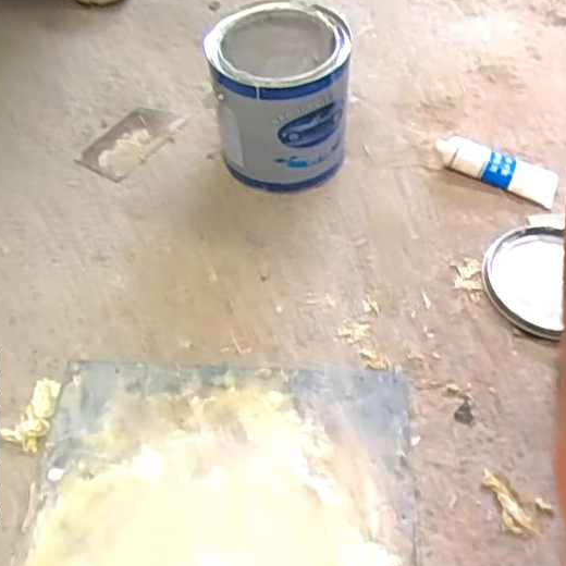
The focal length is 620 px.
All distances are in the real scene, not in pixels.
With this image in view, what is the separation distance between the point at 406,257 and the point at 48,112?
51.1 centimetres

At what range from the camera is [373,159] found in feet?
2.52

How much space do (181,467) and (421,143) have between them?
0.50 m

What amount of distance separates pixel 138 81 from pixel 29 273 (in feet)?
1.14

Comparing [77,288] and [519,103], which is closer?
[77,288]

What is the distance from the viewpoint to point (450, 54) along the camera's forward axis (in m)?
0.90

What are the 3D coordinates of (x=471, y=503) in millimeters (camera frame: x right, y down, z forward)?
(163, 190, 531)

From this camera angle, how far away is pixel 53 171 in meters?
0.77

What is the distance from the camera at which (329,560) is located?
499mm

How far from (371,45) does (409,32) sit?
8.2 centimetres

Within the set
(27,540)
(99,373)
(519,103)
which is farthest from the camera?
(519,103)

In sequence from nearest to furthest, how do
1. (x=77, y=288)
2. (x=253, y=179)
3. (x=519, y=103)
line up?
(x=77, y=288) < (x=253, y=179) < (x=519, y=103)

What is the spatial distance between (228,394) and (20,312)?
242 mm

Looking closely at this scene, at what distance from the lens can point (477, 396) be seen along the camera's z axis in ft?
1.94

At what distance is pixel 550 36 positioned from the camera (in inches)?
36.86

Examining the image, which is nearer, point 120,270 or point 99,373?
point 99,373

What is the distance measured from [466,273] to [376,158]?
0.20 m

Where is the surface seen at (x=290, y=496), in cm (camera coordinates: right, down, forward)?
(0.6, 18.2, 52.4)

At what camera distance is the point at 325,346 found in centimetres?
62.0

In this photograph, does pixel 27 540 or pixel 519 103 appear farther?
pixel 519 103

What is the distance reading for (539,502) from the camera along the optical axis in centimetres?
53.2

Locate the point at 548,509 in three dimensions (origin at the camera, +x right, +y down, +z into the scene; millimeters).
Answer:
(227, 195, 527)

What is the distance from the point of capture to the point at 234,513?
1.693 feet
